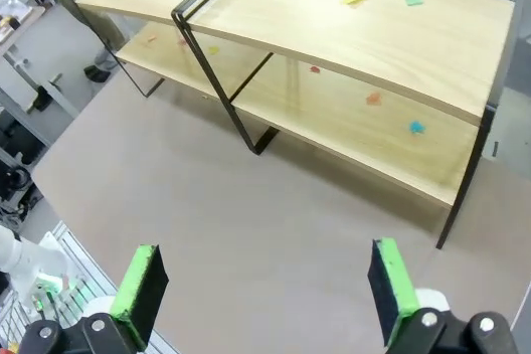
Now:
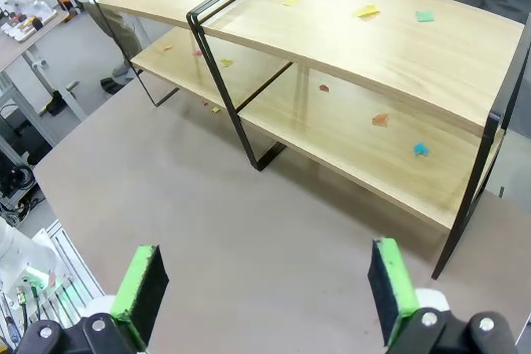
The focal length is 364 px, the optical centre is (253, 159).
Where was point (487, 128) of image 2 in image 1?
[484, 119]
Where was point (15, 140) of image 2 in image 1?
[6, 142]
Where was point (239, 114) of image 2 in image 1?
[233, 103]
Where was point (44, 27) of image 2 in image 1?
[22, 26]
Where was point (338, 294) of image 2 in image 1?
[346, 270]
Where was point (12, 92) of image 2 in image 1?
out of view
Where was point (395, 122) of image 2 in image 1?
[389, 100]
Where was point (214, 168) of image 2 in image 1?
[212, 155]
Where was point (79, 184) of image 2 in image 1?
[79, 185]
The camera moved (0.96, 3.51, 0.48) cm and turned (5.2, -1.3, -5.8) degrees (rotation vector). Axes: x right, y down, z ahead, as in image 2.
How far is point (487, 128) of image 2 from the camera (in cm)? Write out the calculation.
Match in image 1: (484, 119)
Lens distortion: too large to triangulate
Depth ~ 25.7 cm
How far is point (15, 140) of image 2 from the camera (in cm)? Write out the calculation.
Match in image 1: (6, 142)
Lens distortion: too large to triangulate
Depth ~ 235.1 cm
